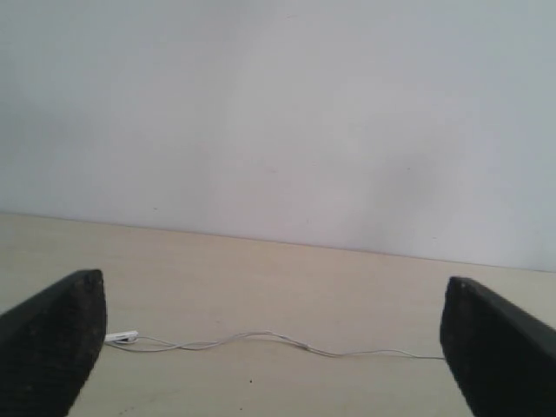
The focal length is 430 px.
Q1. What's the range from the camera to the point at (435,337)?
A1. The point at (435,337) sits about 54.9 cm away.

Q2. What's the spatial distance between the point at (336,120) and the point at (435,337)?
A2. The distance is about 34.3 cm.

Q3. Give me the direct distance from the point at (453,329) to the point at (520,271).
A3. Just about 82.0 cm.

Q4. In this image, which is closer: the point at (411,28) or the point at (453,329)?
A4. The point at (453,329) is the nearer one.

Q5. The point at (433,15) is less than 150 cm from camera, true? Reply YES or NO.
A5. YES

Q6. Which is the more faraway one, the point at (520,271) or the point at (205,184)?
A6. the point at (520,271)

